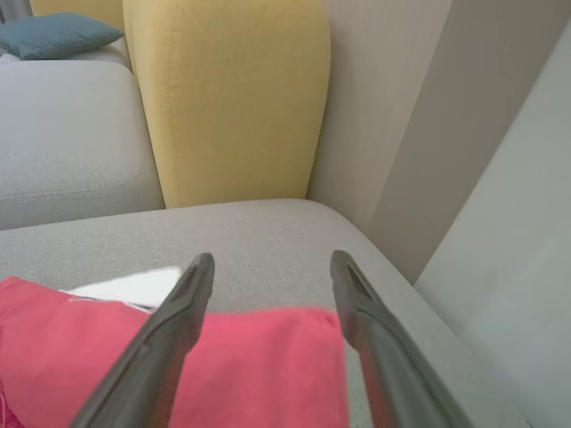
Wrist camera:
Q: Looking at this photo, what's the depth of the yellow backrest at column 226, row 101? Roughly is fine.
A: Around 475 millimetres.
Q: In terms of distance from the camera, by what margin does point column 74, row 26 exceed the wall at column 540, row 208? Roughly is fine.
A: Close to 965 millimetres.
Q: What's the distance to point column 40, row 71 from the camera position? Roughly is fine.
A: That's 1016 millimetres.
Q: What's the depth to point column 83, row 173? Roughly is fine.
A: I'd say 534 millimetres.
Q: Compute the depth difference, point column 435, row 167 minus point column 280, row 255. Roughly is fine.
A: Just about 73 millimetres.
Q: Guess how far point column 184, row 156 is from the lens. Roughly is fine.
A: 507 millimetres.
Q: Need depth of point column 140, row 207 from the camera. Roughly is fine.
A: Around 577 millimetres.
